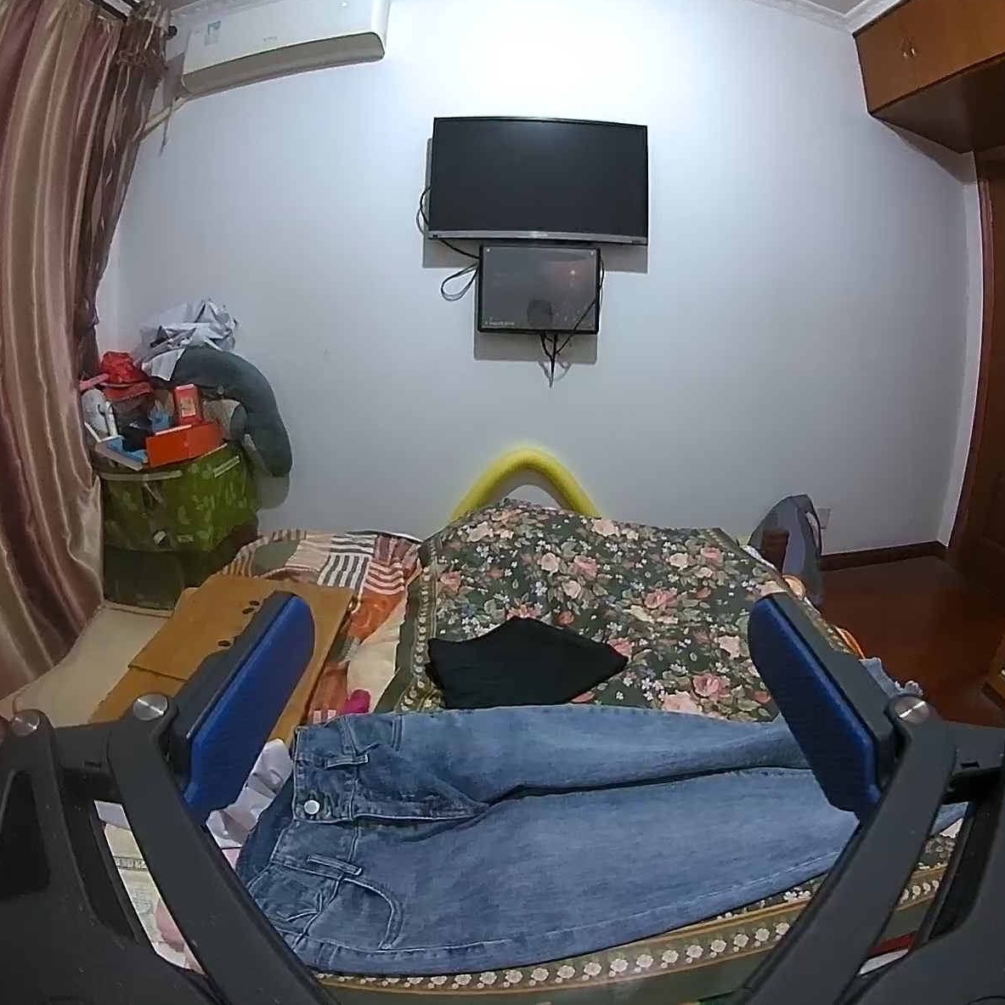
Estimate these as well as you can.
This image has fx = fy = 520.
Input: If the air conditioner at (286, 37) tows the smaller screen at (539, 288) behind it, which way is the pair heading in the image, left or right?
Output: left
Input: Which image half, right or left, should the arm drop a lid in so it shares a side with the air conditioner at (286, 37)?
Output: left
